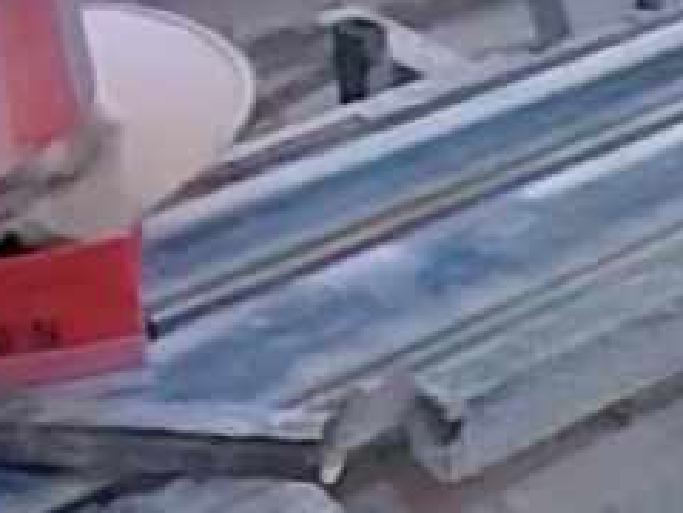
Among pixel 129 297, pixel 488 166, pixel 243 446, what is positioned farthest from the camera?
pixel 488 166

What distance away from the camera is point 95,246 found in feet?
3.406

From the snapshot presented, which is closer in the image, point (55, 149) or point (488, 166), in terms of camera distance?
point (55, 149)

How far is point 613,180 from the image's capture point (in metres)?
1.301

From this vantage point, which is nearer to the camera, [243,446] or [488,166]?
[243,446]

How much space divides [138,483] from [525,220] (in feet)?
1.317

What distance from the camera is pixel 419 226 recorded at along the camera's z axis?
124.1 cm

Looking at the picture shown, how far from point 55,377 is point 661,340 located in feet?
1.250

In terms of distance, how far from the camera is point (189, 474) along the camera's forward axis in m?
0.965

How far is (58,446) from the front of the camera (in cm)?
99.7

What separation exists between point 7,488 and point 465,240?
37.8 cm

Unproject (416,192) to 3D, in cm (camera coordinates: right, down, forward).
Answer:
(5.7, -4.8, 129.7)

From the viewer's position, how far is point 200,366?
3.639ft

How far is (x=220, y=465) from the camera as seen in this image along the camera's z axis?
962 mm

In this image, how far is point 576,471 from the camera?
4.045 feet

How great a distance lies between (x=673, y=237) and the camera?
3.989ft

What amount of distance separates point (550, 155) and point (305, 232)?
0.759 feet

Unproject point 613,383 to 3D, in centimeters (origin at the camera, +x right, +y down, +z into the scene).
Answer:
(17.2, 8.0, 108.5)

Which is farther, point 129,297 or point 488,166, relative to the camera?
point 488,166

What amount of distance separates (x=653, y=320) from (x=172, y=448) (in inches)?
13.06

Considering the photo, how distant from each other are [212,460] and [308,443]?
0.056m

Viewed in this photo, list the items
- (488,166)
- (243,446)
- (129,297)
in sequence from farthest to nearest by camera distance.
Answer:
(488,166) > (129,297) > (243,446)

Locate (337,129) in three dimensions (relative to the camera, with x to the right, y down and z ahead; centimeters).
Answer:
(-0.3, -10.2, 140.7)
